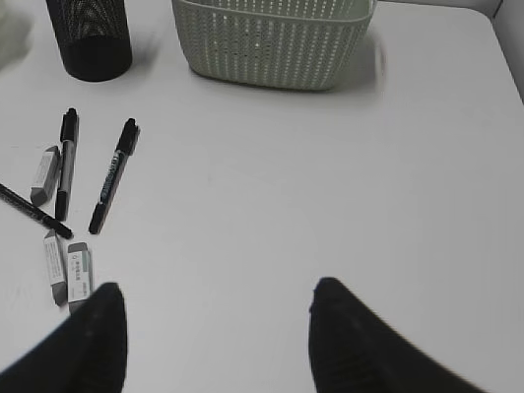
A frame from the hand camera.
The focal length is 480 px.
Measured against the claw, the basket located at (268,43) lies right.
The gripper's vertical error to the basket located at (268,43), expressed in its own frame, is 3cm up.
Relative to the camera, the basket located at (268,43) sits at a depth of 46cm.
